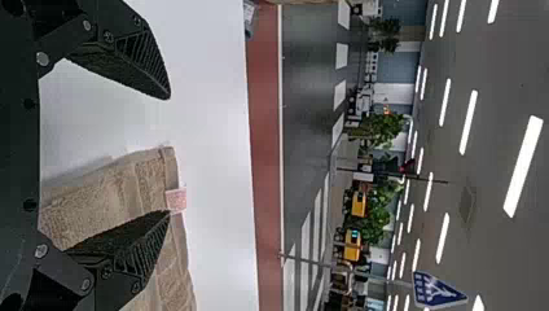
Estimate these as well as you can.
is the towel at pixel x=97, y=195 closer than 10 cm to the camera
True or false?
False.
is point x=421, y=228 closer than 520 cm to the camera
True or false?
False.
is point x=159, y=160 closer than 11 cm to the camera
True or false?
False.
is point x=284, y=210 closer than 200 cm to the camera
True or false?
False.
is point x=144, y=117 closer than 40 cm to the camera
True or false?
True.
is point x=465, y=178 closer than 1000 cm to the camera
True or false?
True.
